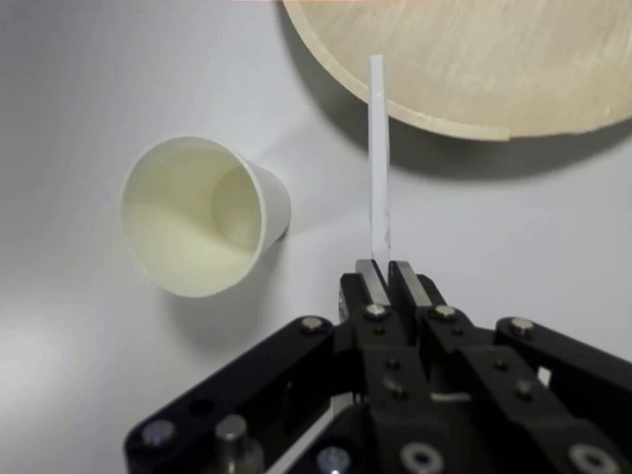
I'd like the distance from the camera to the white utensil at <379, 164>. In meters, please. Close to 0.178 m.
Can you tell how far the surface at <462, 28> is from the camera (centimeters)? That's 25.4 cm.
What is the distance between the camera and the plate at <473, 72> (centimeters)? About 25.0 cm from the camera.
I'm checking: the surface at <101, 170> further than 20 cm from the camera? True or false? true
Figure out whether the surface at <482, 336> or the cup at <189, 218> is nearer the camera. Should be the surface at <482, 336>.
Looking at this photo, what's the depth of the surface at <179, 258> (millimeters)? 245 mm, roughly.
